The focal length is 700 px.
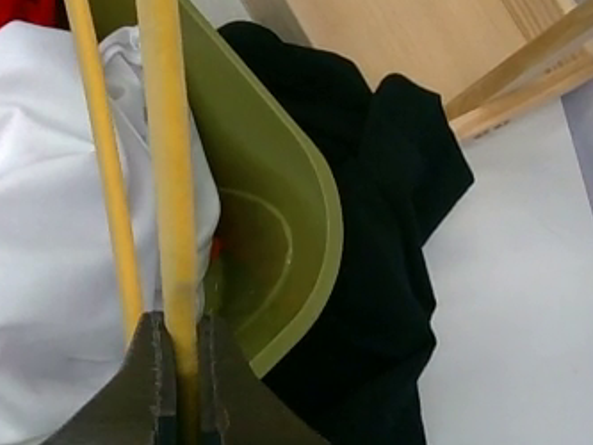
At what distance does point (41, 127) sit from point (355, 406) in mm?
229

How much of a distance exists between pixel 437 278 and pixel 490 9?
24.9 cm

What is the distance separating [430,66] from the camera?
1.943 ft

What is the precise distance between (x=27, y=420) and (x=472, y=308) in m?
0.38

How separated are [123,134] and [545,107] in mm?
433

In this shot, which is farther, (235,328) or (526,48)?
(526,48)

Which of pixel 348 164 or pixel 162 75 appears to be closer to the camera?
pixel 162 75

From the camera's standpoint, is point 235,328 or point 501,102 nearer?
point 235,328

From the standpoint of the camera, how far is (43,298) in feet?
0.81

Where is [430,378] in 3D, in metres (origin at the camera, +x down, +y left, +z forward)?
(0.113, -0.095, 0.520)

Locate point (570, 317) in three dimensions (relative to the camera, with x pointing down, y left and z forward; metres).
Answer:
(0.076, -0.214, 0.581)

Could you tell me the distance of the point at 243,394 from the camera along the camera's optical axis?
0.322 ft

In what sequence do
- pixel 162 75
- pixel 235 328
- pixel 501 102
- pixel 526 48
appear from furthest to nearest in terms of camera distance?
pixel 501 102, pixel 526 48, pixel 235 328, pixel 162 75

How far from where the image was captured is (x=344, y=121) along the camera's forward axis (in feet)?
1.56

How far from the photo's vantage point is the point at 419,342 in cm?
39.5

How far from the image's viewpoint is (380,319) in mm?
398

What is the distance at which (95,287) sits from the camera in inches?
10.40

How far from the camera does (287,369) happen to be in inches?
16.04

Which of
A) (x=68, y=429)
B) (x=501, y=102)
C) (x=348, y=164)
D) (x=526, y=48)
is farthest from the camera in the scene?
(x=501, y=102)

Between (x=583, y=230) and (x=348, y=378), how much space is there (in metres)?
0.30

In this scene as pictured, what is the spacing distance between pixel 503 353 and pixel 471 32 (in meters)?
0.27

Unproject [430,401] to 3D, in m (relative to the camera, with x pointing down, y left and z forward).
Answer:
(0.129, -0.094, 0.515)

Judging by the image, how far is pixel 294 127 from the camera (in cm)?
34.2
